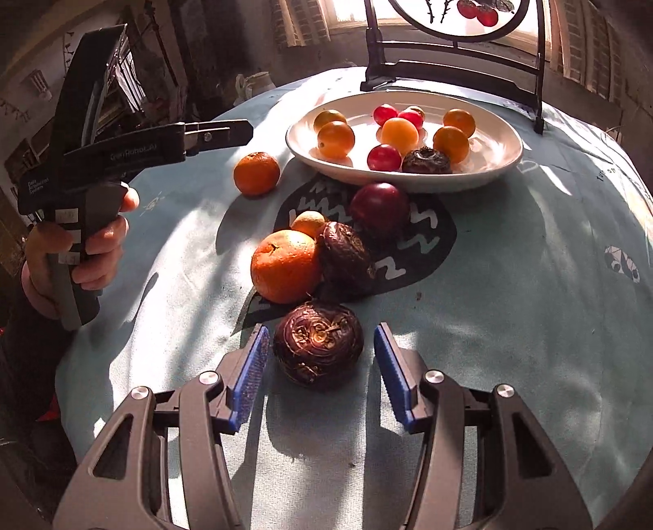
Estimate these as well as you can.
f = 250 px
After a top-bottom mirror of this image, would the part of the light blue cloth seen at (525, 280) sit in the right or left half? right
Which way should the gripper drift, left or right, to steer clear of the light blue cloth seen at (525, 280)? left
